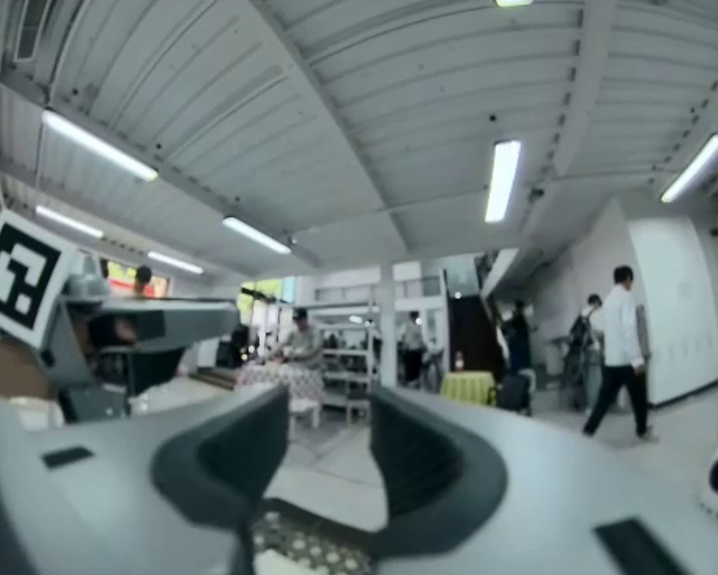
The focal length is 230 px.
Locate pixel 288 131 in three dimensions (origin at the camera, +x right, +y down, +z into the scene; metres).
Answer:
(-0.602, -1.397, 1.782)

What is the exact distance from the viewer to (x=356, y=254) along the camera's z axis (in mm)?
4614

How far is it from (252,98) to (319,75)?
0.571 metres

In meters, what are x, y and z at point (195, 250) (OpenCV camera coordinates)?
(-3.434, -0.752, 4.198)

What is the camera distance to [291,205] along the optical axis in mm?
2951

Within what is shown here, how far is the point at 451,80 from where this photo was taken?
1342 mm

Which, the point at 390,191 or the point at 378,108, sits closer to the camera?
the point at 378,108

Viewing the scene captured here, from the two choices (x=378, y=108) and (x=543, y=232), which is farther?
(x=543, y=232)

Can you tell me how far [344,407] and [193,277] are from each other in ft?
17.525

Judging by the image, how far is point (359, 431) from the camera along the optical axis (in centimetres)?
270.9

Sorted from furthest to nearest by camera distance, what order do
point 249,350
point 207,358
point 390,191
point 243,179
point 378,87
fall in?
point 249,350 → point 207,358 → point 390,191 → point 243,179 → point 378,87

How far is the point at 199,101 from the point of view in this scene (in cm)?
131.7

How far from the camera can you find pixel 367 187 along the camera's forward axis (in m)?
2.303

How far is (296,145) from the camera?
195.9 cm

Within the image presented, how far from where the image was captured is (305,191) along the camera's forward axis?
2.676 metres

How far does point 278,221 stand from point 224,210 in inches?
32.84

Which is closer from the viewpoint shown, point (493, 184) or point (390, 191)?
point (493, 184)

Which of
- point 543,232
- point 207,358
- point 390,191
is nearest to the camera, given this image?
point 390,191

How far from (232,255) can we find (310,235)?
204.3 cm

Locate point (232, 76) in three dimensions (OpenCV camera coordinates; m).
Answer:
(-0.882, -1.547, 1.191)

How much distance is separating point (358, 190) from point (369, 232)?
1.093 meters

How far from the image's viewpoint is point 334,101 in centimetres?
153.2

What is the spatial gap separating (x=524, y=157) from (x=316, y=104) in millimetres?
2149
